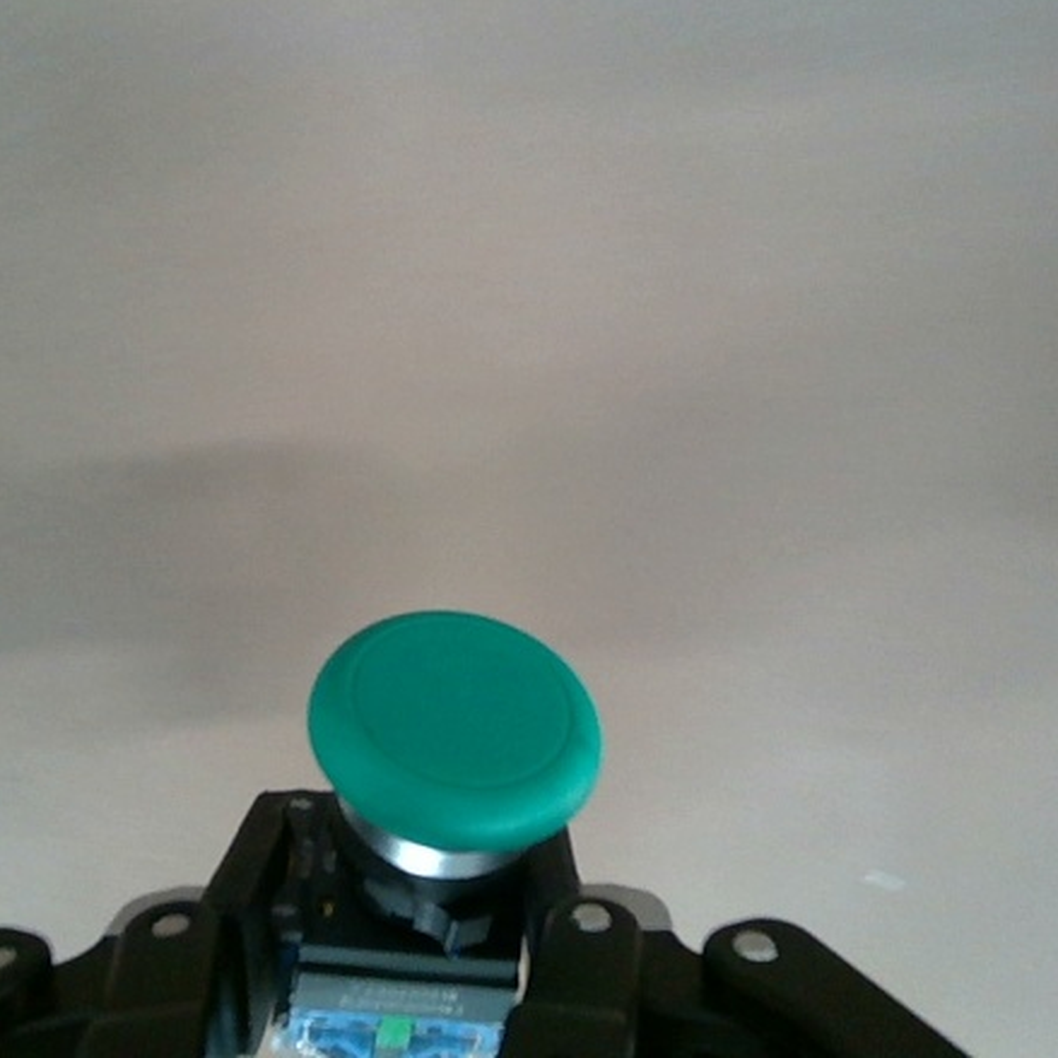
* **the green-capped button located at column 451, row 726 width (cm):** 4
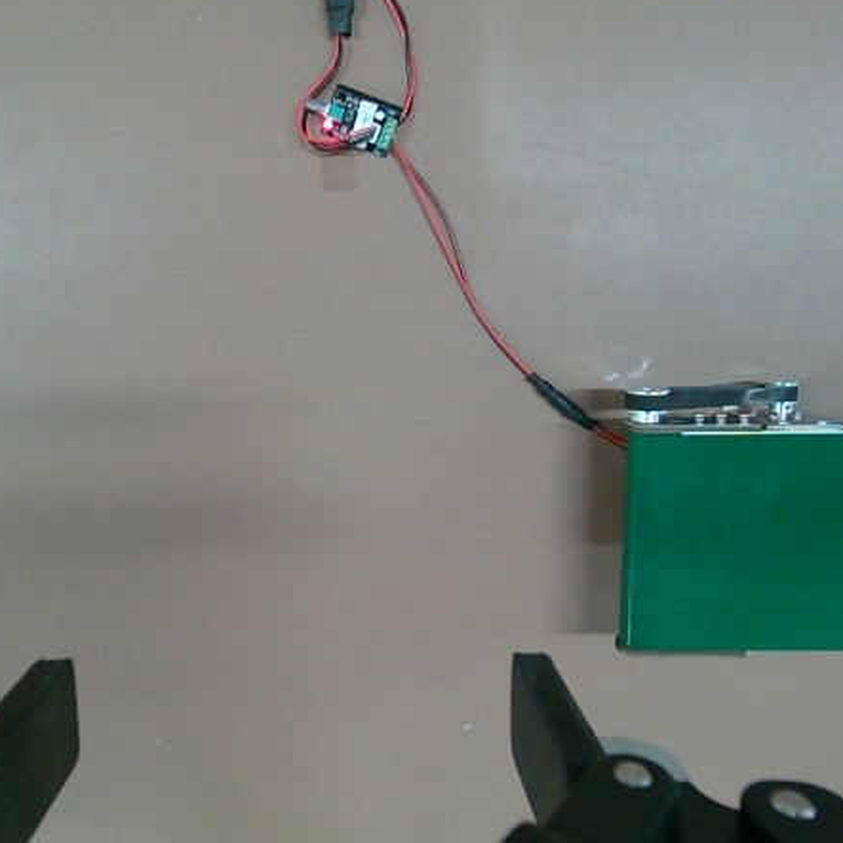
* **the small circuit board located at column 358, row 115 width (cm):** 3
